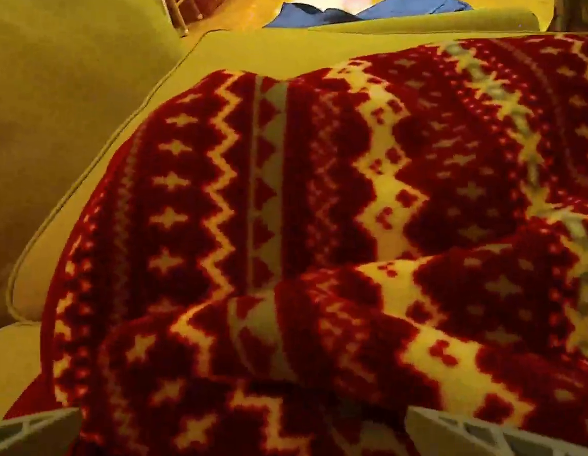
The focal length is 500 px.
(1) How much more remote from the camera is the spot at pixel [209, 34] than the spot at pixel [467, 213] (cm)? Tell me briefly.
Solution: 58.5 cm, approximately.
(2) What's the depth to the spot at pixel [41, 172] (cm)? Tell me briefly.
Solution: Close to 50.4 cm.
(3) Can you see whether the spot at pixel [310, 284] or the spot at pixel [124, 213] is farther from the camera? Tell me briefly.
Solution: It's the spot at pixel [124, 213].
(4) What's nearer the camera in this picture, the spot at pixel [160, 46] or the spot at pixel [13, 143]? Tell me briefly.
Solution: That would be the spot at pixel [13, 143].
(5) The spot at pixel [160, 46] to the spot at pixel [124, 213], how far (cm)? Tell me briefly.
Solution: roughly 62.7 cm
